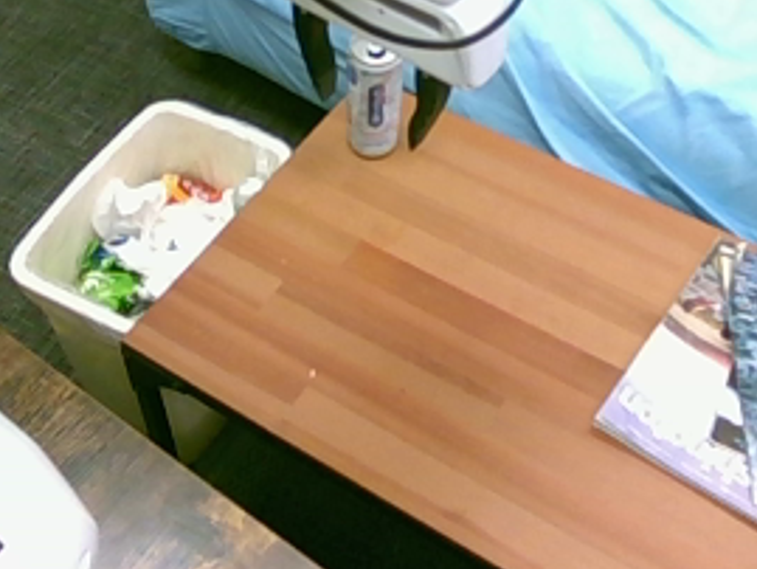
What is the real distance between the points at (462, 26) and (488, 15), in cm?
2.0
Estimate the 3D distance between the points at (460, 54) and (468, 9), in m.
0.041
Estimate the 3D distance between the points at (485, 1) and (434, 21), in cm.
4.0
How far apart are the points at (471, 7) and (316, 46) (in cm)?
17.5
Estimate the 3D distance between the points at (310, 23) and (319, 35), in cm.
1.0
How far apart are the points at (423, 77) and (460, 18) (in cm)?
9.0
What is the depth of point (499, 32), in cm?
72.4
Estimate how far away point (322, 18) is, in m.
0.815
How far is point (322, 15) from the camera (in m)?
0.813
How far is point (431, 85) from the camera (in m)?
0.777
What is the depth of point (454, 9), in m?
0.693
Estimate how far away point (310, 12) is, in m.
0.817
